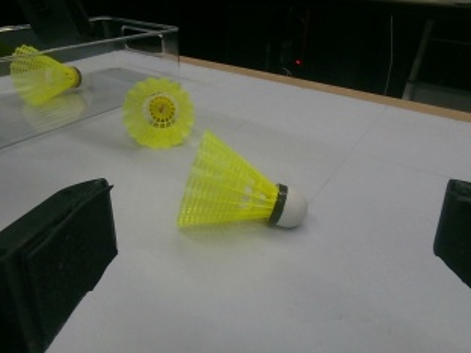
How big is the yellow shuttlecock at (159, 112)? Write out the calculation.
Actual span ≈ 6.3 cm
Opposite edges: (124, 112), (193, 112)
Span in the image = 193 - 124 = 69 px
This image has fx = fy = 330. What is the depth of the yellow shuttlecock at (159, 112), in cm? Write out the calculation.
Depth = focal length * actual span / span in the image = 330 * 6.3 / 69 = 30.1 cm
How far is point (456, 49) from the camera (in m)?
1.211
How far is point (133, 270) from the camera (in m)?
0.186
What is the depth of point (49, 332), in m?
0.062
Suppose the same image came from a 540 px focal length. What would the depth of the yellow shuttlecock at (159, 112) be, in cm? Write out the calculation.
Depth = focal length * actual span / span in the image = 540 * 6.3 / 69 = 49.3 cm
